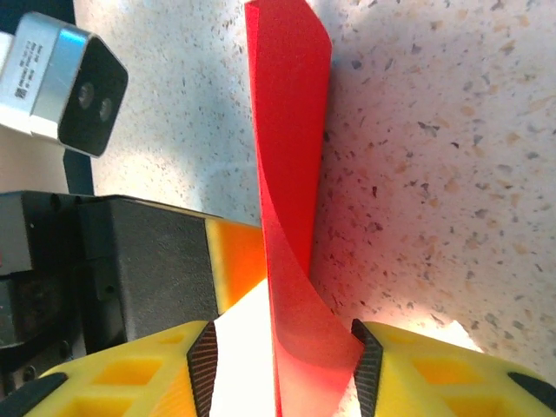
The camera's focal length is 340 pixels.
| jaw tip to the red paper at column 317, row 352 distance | 11 millimeters. |
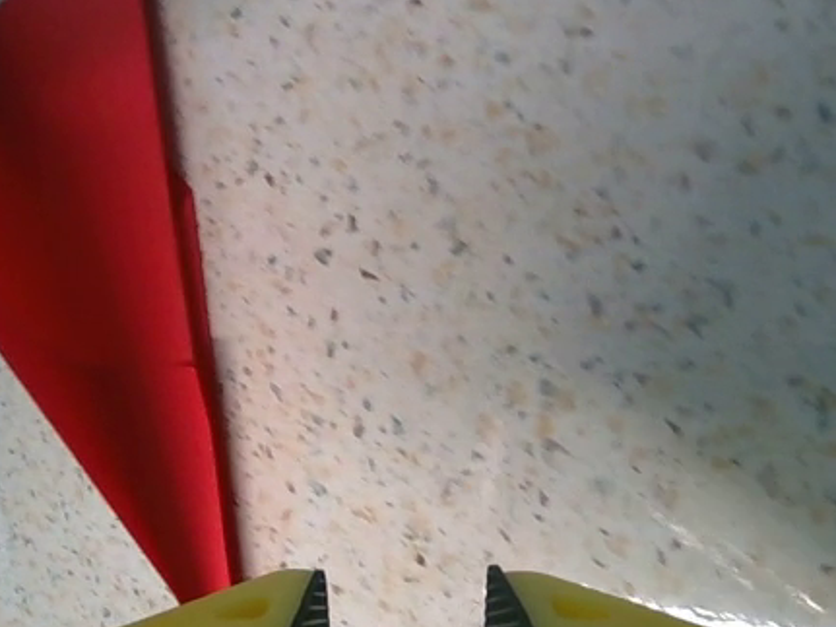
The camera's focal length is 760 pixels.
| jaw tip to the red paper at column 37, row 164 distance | 157 millimeters. |
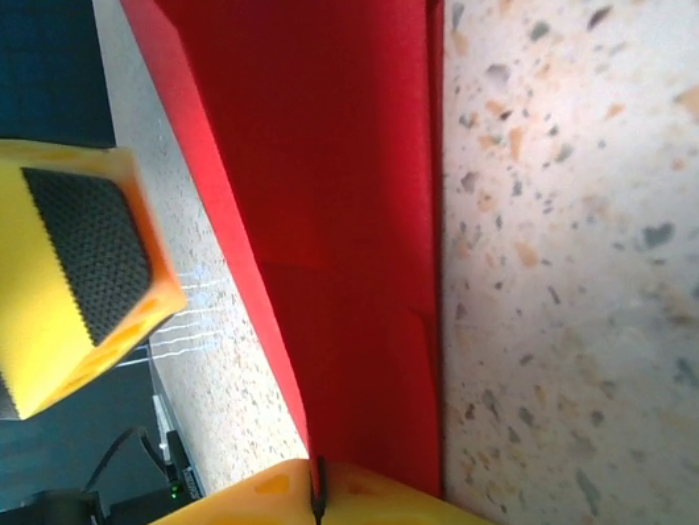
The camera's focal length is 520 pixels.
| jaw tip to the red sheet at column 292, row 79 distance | 69 millimeters. |
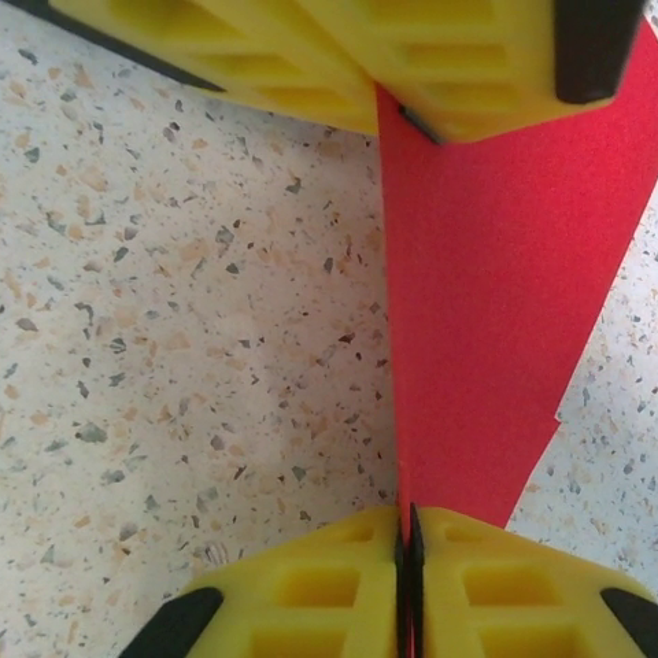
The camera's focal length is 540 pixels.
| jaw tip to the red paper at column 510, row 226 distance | 71 millimeters. |
